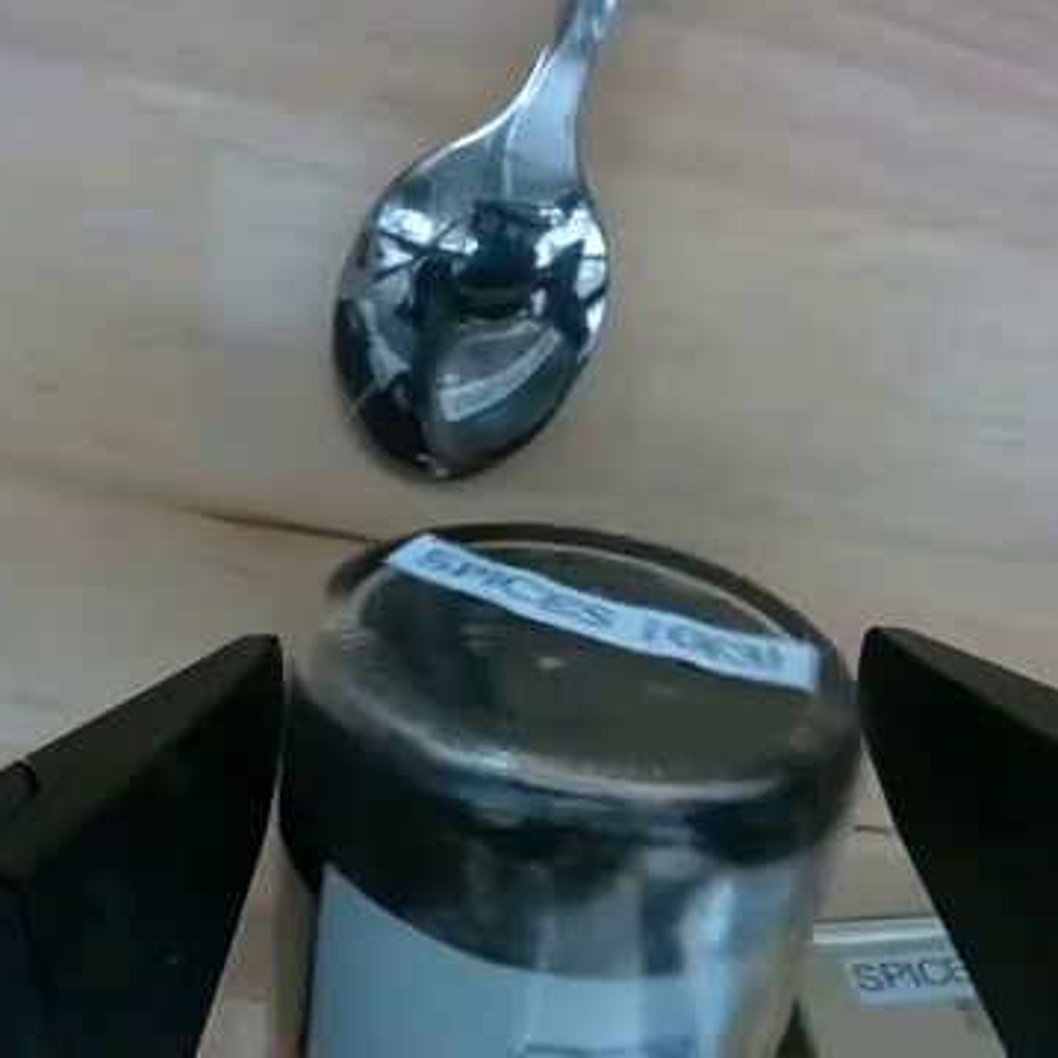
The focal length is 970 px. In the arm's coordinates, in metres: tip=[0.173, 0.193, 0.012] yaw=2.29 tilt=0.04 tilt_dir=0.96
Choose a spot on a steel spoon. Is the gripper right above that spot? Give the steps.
Steel spoon: at (461, 307)
Spot straight below the gripper: (577, 592)
Error right in the picture ≈ -0.015 m
Error up in the picture ≈ 0.039 m
Picture right, in the arm's axes = (cos(yaw), sin(yaw)) = (cos(2.29), sin(2.29)) = (-0.659, 0.752)
Picture up, in the arm's axes = (-sin(yaw), cos(yaw)) = (-0.752, -0.659)
Move = error right * picture right + error up * picture up = -0.015 * (-0.659, 0.752) + 0.039 * (-0.752, -0.659) = (-0.019, -0.037) m
New position = tip + move = (0.173, 0.193) + (-0.019, -0.037) = (0.154, 0.156) m
Length of the move = sqrt((-0.019)^2 + (-0.037)^2) = 0.042 m
Lined up (within 0.02 m)? 0.042 >= 0.02, so no
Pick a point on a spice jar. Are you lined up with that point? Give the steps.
Spice jar: at (567, 794)
Spot straight below the gripper: (577, 592)
Error right in the picture ≈ -0.006 m
Error up in the picture ≈ 0.011 m (measured parallel to the ground, though from here the point appears below the landing spot)
Picture right, in the arm's axes = (cos(yaw), sin(yaw)) = (cos(2.29), sin(2.29)) = (-0.659, 0.752)
Picture up, in the arm's axes = (-sin(yaw), cos(yaw)) = (-0.752, -0.659)
Move = error right * picture right + error up * picture up = -0.006 * (-0.659, 0.752) + 0.011 * (-0.752, -0.659) = (-0.004, -0.012) m
New position = tip + move = (0.173, 0.193) + (-0.004, -0.012) = (0.169, 0.181) m
Length of the move = sqrt((-0.004)^2 + (-0.012)^2) = 0.013 m
Lined up (within 0.02 m)? 0.013 < 0.02, so yes
